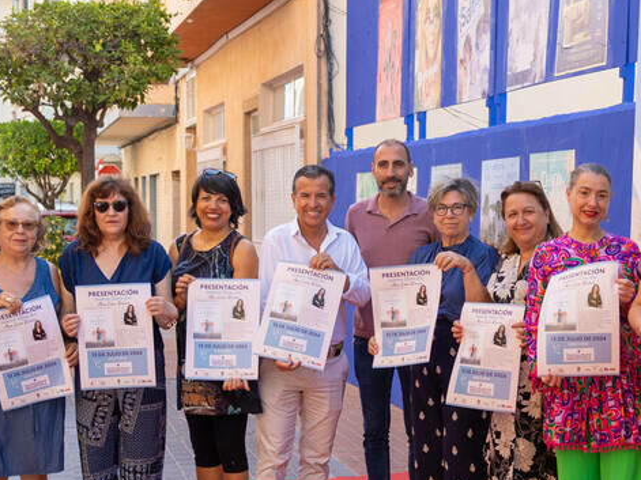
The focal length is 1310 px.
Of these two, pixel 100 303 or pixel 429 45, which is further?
pixel 429 45

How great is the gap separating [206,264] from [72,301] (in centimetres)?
67

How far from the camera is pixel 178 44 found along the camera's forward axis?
2143cm

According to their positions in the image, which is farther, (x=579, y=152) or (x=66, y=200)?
(x=66, y=200)

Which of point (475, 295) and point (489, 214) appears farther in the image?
point (489, 214)

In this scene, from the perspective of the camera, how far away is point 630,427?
221 inches

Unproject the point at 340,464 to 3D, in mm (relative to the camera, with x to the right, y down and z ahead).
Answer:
(151, 1646, 9587)

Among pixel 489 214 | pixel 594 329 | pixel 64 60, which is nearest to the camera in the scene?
pixel 594 329

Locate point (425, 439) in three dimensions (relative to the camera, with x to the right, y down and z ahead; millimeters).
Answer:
(535, 1021, 6651)

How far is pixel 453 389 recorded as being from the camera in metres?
6.10

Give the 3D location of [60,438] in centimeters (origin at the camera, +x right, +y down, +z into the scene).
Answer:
(-127, 97, 650)

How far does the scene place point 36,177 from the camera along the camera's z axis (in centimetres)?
3385

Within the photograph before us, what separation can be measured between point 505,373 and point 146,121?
2943cm

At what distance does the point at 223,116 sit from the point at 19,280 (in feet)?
52.1

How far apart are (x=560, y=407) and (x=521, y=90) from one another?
4150mm

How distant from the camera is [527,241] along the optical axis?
6.13 m

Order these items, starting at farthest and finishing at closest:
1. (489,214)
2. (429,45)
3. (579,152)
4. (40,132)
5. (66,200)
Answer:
(66,200)
(40,132)
(429,45)
(489,214)
(579,152)

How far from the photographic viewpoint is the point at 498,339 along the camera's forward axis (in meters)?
5.97

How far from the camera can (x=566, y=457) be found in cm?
583

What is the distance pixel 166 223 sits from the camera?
34.7 metres

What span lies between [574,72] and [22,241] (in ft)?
13.0

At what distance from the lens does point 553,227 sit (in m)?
6.19

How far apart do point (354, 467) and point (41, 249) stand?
9.18 meters
